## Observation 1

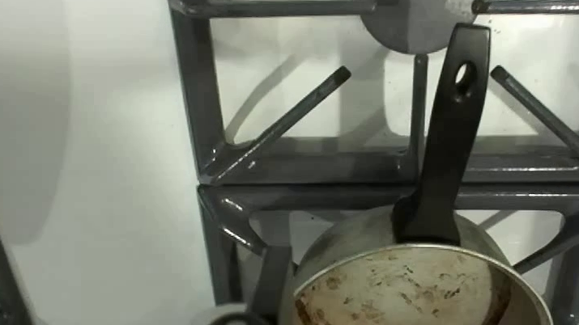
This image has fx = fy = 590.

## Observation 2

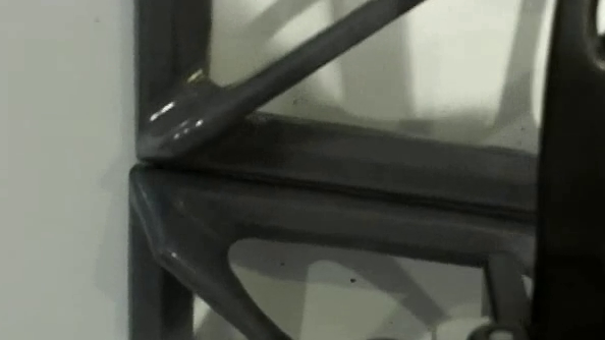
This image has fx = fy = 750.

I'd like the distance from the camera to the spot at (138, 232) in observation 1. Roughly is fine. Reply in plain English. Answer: The spot at (138, 232) in observation 1 has a depth from the camera of 41 cm.
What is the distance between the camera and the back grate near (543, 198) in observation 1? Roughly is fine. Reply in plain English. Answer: In camera coordinates, the back grate near (543, 198) in observation 1 has a depth of 36 cm.
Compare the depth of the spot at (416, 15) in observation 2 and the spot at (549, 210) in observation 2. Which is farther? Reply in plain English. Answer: Comparing how far the spot at (416, 15) in observation 2 and the spot at (549, 210) in observation 2 are from the camera, the farther is the spot at (416, 15) in observation 2.
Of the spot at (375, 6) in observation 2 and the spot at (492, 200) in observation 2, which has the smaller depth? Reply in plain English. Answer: Comparing how far the spot at (375, 6) in observation 2 and the spot at (492, 200) in observation 2 are from the camera, the nearer is the spot at (375, 6) in observation 2.
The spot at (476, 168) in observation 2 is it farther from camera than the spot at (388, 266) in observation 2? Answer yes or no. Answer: No.
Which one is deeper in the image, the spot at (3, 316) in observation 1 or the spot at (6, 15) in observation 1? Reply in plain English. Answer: Measured from the camera, the farther of the spot at (6, 15) in observation 1 and the spot at (3, 316) in observation 1 is the spot at (3, 316) in observation 1.
